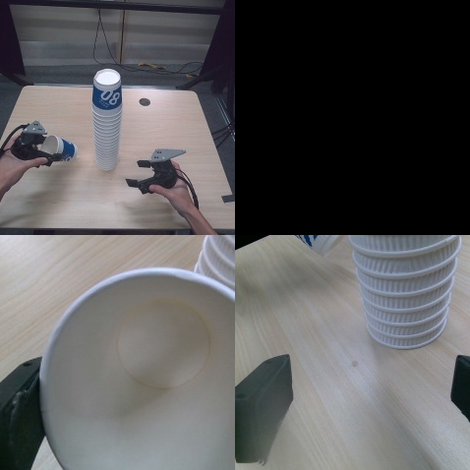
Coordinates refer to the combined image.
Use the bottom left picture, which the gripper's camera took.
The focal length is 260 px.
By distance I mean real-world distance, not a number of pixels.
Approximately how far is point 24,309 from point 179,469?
0.199m

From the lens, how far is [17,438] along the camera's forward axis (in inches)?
2.74

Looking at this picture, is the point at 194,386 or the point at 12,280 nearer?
the point at 194,386

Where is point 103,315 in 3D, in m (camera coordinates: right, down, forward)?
(-0.005, -0.013, 0.093)

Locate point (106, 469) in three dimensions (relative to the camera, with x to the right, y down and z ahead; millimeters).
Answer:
(-4, 40, 89)

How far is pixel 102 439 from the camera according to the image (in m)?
0.096

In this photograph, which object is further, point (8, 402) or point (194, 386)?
point (194, 386)

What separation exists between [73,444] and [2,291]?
0.669ft

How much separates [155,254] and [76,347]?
209 mm

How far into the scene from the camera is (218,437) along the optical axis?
9.1cm

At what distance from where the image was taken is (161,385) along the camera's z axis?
131 mm

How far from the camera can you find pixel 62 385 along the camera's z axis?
0.295 feet

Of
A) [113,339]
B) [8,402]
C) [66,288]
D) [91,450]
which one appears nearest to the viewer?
[8,402]

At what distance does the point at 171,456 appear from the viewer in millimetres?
94

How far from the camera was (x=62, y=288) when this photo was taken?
249 millimetres

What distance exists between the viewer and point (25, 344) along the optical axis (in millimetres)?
224

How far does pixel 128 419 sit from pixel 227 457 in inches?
1.58
